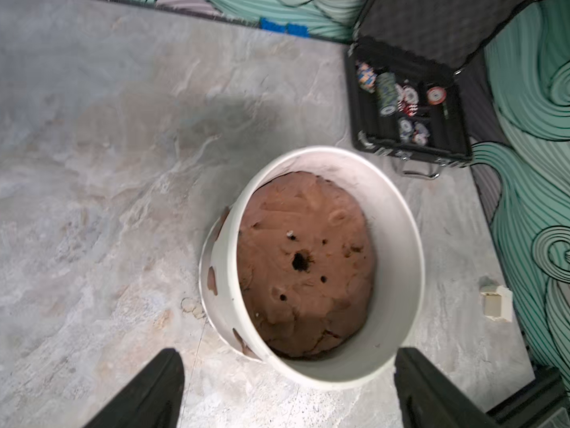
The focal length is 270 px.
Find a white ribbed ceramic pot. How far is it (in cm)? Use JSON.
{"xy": [401, 281], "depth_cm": 29.1}
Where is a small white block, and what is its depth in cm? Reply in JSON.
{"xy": [497, 303], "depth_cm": 52.4}
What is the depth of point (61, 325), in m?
0.29
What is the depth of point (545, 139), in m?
0.56
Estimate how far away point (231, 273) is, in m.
0.20
